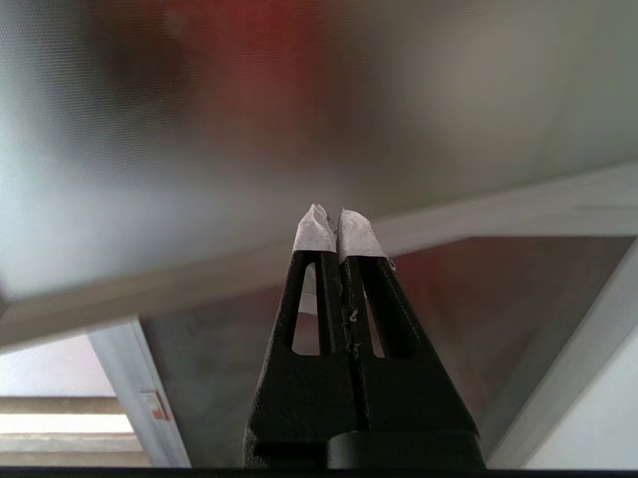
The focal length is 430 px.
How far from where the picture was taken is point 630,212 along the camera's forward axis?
431 millimetres

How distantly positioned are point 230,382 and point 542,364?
43.5cm

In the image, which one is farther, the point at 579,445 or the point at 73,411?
the point at 73,411

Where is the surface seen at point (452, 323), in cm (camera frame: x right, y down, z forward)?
(16.4, 10.5, 53.9)

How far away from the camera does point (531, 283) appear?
49.7 centimetres

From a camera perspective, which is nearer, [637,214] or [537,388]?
[637,214]

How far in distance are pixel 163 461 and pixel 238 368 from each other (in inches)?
13.55

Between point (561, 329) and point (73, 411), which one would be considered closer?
point (561, 329)

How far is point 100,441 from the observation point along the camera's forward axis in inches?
42.73

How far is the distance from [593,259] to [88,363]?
0.96 m

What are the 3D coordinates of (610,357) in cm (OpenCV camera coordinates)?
(38.9, 15.9, 59.0)

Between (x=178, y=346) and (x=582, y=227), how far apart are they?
480mm

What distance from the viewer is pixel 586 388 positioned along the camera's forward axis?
2.097 ft

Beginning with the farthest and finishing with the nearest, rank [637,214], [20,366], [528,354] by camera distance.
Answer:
[20,366]
[528,354]
[637,214]

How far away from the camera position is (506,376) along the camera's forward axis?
62.3cm

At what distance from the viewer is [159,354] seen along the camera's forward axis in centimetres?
55.6

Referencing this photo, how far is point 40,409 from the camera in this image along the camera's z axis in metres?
1.01

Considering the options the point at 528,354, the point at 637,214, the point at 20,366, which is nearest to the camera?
the point at 637,214

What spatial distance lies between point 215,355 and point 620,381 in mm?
540

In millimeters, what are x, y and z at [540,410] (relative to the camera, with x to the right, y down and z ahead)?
(344, 268, 682)

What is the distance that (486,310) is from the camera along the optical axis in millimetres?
525

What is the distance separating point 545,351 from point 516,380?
0.235ft

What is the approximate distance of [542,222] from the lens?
0.44 meters
